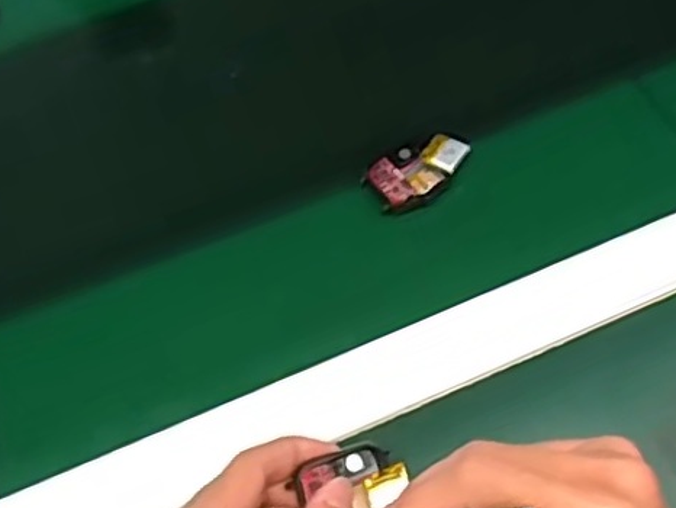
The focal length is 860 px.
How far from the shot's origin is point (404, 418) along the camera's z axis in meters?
0.413

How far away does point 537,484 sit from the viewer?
28.6 cm

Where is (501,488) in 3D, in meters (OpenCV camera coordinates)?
(0.055, 0.079, 0.286)

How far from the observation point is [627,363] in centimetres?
41.3

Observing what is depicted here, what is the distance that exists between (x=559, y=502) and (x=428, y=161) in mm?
243

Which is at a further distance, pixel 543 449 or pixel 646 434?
pixel 646 434

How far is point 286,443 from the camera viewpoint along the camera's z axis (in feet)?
1.197

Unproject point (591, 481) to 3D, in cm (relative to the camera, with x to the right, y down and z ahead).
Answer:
(8.6, 7.7, 28.8)

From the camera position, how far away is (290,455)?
36.2 cm

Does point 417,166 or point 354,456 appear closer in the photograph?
point 354,456

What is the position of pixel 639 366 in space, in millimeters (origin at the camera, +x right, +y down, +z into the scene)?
(146, 54, 411)

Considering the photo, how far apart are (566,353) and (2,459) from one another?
0.930ft

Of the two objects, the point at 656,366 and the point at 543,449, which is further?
the point at 656,366

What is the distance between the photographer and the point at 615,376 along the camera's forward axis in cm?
41.1

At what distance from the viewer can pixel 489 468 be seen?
29.2cm

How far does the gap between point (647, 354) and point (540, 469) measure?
14.8 cm

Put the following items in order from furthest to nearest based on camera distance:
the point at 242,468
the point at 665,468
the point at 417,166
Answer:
the point at 417,166 > the point at 665,468 > the point at 242,468

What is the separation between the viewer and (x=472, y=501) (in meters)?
0.289

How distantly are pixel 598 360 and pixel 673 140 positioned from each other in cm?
30.5

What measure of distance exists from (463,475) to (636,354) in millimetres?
161

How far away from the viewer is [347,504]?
14.19 inches

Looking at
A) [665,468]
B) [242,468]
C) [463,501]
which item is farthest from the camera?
[665,468]

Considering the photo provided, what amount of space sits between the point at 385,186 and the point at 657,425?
0.189 metres
